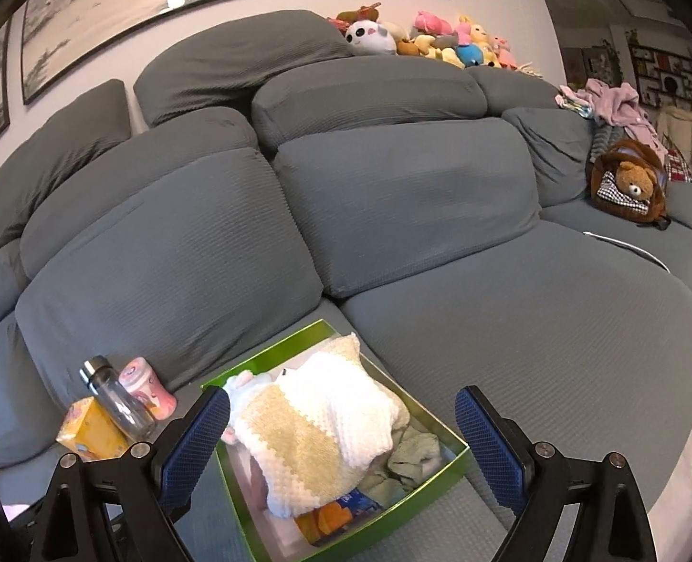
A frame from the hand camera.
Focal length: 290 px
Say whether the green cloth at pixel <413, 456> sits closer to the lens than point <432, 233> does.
Yes.
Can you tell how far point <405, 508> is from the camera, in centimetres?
17.5 cm.
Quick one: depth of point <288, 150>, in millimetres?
541 mm.
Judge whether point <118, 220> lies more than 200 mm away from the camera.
Yes.
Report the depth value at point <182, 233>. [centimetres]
43.1 cm.
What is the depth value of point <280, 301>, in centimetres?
51.6 cm.
